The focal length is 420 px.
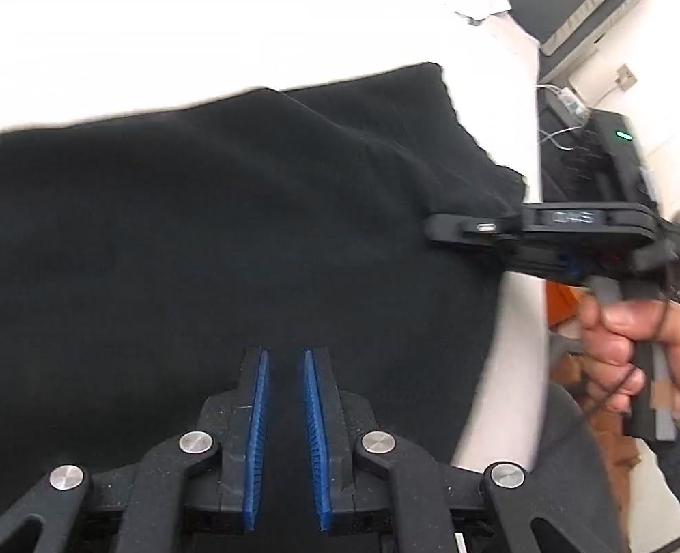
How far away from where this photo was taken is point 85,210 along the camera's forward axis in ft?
0.459

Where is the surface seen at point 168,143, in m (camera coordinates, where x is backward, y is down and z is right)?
(-0.169, -0.059, -0.075)

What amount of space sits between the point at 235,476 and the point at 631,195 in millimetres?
265

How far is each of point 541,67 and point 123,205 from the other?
5.148 ft

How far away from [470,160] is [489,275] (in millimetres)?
131

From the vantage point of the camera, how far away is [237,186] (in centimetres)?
19.1

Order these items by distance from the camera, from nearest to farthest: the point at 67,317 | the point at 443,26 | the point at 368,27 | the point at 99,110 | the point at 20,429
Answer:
the point at 20,429
the point at 67,317
the point at 99,110
the point at 368,27
the point at 443,26

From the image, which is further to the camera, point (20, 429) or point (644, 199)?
point (644, 199)

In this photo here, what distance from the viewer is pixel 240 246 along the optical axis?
7.34 inches

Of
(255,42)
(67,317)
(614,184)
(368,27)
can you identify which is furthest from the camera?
(368,27)

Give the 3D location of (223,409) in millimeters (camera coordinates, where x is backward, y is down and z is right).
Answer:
(-85, 29, -24)

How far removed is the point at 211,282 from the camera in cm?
17.0

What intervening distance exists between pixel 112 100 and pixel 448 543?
23.1 cm

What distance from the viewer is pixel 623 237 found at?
195 mm

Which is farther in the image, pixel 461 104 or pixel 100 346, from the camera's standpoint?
pixel 461 104

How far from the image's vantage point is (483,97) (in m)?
0.563

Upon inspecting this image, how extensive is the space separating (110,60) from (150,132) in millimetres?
84

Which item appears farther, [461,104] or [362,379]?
[461,104]

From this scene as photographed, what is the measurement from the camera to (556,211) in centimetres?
20.9

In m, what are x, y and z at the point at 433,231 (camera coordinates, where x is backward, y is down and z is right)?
(-0.261, -0.028, 0.059)

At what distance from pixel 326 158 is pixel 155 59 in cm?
12.5

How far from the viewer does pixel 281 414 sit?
6.47 inches

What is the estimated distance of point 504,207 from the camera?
12.98 inches
